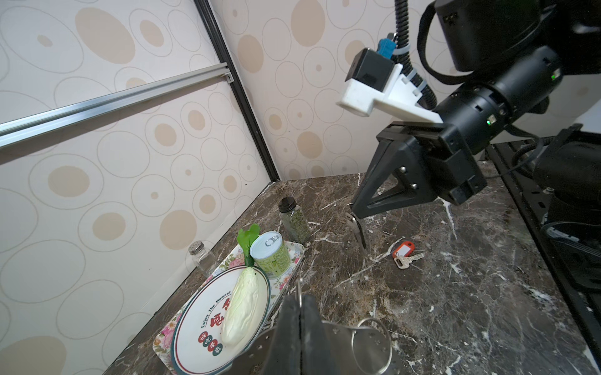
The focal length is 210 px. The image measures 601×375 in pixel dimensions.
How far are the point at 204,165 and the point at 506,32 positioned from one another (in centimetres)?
69.1

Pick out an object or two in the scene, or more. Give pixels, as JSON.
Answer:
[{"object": "key", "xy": [358, 231]}]

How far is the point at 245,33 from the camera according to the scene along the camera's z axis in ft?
2.234

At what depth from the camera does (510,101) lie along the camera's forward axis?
17.7 centimetres

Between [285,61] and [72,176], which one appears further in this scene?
[285,61]

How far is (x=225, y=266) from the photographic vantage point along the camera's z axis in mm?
535

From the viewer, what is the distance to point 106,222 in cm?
46.5

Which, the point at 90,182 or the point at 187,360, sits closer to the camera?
the point at 187,360

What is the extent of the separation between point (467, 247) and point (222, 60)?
84.7 centimetres

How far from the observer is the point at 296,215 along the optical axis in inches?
19.04

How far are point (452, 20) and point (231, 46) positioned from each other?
73.6 cm

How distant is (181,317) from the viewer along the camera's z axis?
16.52 inches

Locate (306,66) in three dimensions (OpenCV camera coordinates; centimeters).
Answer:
(2.7, -35.4, 65.6)

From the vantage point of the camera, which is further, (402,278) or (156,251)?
(156,251)

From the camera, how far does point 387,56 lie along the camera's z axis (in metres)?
0.184

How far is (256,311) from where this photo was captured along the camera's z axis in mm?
372

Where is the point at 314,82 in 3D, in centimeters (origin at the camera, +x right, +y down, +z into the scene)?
(5.3, -31.3, 67.2)

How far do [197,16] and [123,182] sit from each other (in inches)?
21.32
